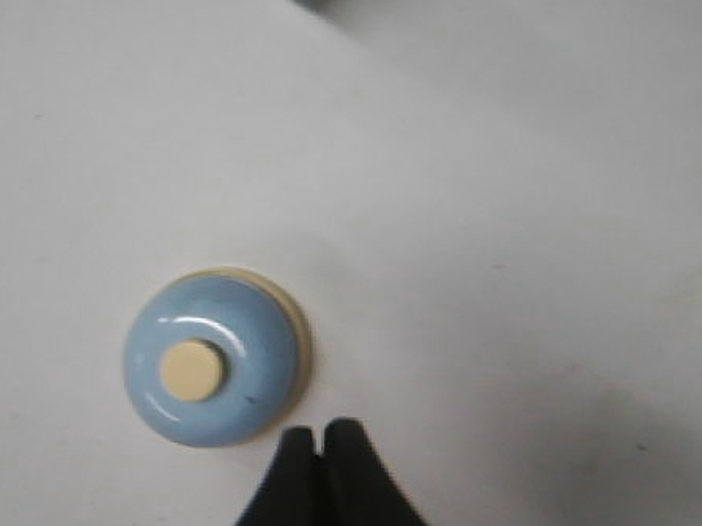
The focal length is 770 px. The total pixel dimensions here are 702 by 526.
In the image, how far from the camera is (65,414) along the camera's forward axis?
281 millimetres

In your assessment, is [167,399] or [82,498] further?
[82,498]

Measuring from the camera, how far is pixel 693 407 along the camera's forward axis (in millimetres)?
270

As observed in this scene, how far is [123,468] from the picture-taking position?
0.280 meters

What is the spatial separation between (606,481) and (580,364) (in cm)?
4.1

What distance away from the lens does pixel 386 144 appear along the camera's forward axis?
0.276 metres

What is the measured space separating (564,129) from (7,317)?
0.211 meters

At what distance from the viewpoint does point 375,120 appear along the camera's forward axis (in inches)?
10.89

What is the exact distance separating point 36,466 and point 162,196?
0.361ft

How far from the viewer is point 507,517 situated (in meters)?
0.273

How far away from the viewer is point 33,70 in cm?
28.2

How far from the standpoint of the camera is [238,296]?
25.1 centimetres

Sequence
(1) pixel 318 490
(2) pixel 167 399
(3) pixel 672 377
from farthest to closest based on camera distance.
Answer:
1. (3) pixel 672 377
2. (2) pixel 167 399
3. (1) pixel 318 490

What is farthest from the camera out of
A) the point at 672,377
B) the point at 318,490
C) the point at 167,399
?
the point at 672,377

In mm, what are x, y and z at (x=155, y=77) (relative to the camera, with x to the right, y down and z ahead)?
(-71, -67, 280)

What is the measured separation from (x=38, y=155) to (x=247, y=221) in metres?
0.082

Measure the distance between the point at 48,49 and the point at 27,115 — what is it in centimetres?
2.5

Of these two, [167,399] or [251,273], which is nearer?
[167,399]

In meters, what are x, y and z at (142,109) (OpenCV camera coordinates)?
(-0.076, -0.056, 0.281)

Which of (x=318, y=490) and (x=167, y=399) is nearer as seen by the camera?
(x=318, y=490)

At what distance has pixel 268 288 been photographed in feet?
0.879

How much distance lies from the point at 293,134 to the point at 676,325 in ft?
0.483

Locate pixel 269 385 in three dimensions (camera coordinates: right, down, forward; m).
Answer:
(-0.026, 0.039, 0.249)
